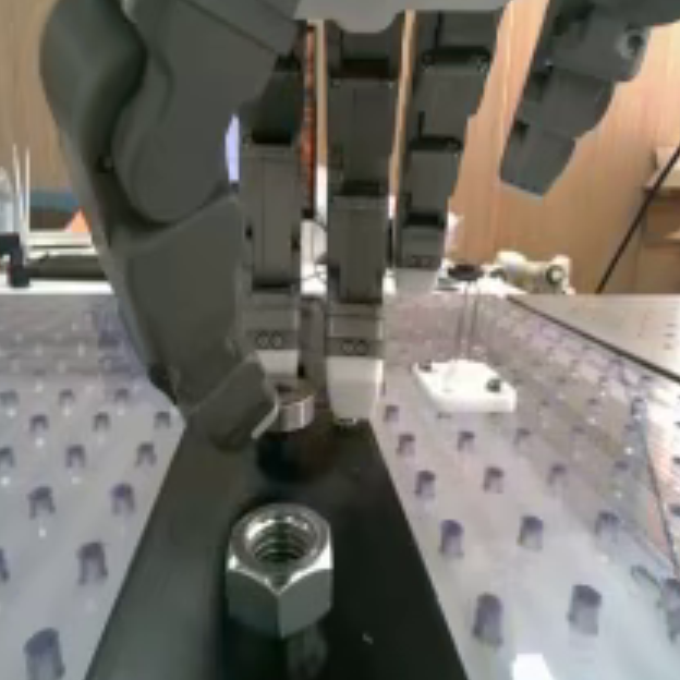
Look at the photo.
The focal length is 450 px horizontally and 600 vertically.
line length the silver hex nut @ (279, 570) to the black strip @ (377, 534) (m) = 0.04
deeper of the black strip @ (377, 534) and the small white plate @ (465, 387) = small white plate
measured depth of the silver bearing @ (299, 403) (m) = 0.14
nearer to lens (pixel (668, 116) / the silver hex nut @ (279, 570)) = silver hex nut @ (279, 570)
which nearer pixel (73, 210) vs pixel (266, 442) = pixel (266, 442)
